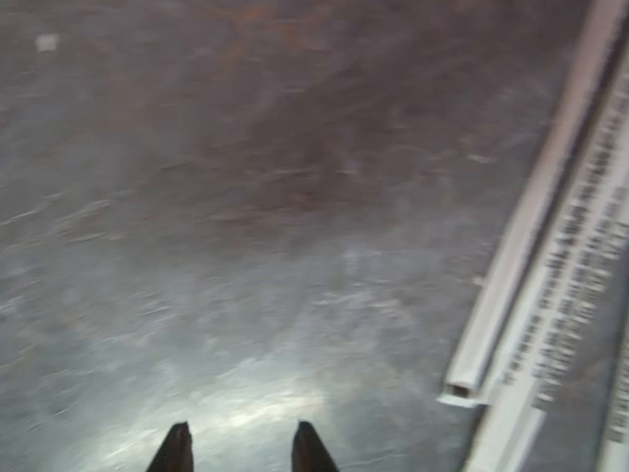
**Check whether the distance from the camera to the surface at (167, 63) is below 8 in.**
yep

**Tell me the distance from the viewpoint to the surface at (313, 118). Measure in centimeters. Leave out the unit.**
17.3

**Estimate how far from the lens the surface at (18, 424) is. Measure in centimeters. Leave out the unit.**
15.6

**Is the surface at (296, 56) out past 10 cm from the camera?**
yep

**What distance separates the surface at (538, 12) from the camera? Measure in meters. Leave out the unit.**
0.188

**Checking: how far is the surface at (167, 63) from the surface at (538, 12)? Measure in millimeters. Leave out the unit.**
171

